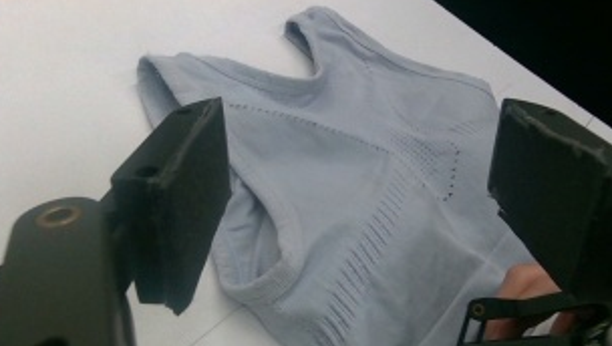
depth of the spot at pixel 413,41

48.0 centimetres

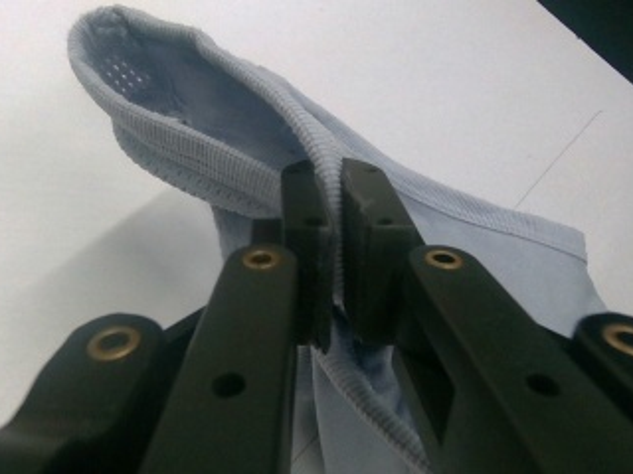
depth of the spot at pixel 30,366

14.9 centimetres

